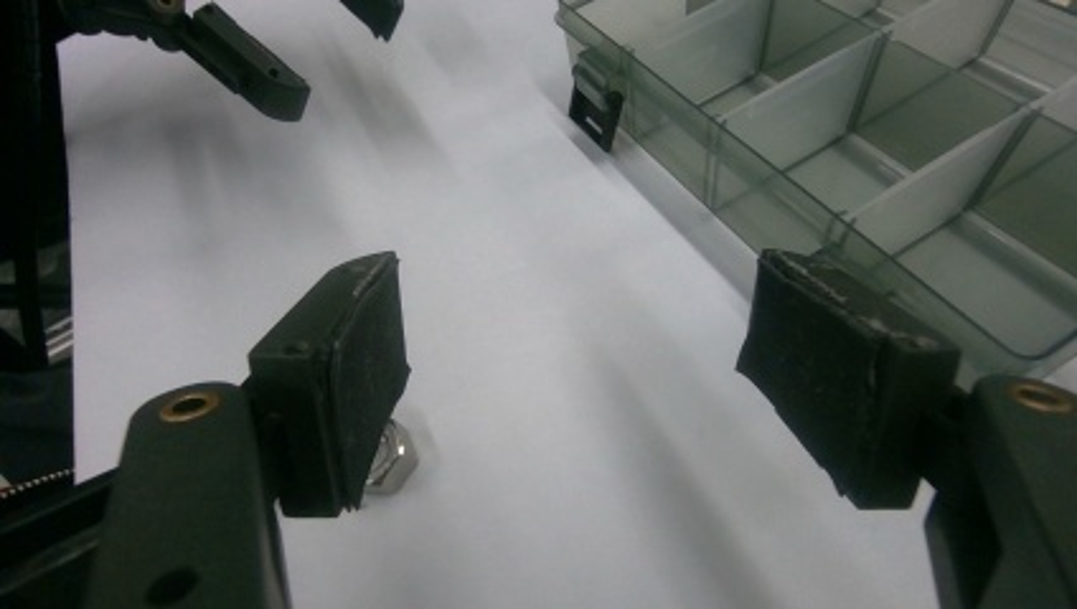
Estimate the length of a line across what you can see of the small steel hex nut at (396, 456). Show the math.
True size ≈ 1.8 cm
Edges: (385, 492), (405, 432)
Size in the image = sqrt((405 - 385)^2 + (492 - 432)^2) = 63 px
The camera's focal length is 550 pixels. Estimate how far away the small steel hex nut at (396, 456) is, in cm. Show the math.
Distance from the camera = focal length * true size / size in the image = 550 * 1.8 / 63 = 15.7 cm
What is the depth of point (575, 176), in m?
0.222
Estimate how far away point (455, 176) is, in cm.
23.6
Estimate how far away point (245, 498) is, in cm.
5.5
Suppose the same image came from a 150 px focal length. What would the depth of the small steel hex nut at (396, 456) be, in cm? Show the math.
Distance from the camera = focal length * true size / size in the image = 150 * 1.8 / 63 = 4.3 cm
